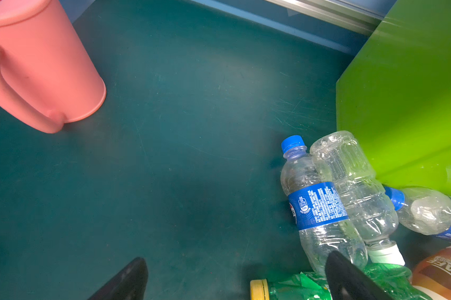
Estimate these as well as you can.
1. Needed: the hand-frame displacement taking the fingertips to the pink watering can @ (43, 80). Report lengths in centimeters.
left 18.9 centimetres; up 7.4 centimetres; forward 13.3 centimetres
2. Are the gripper fingertips closer than 30 centimetres to the blue-capped bottle @ (327, 231)? (yes/no)
yes
